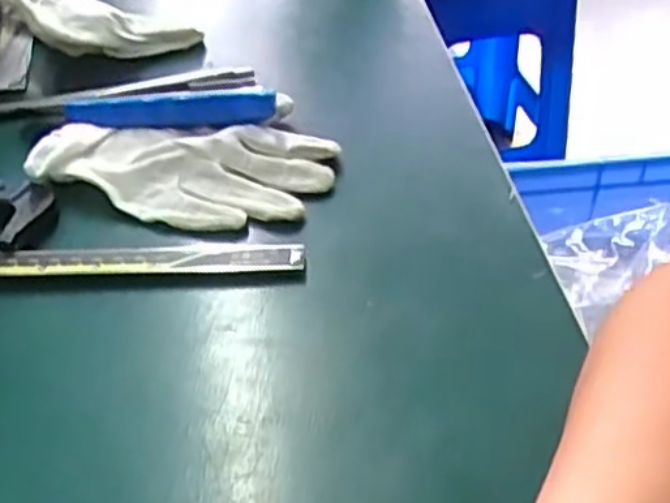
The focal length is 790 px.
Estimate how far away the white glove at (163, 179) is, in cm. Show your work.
Edge pixels: (25, 175), (336, 175)
Physical span ≈ 16.4 cm
Span in the image = 336 − 25 = 311 px
Distance from the camera = focal length × physical span ÷ span in the image = 790 × 16.4 ÷ 311 = 41.7 cm
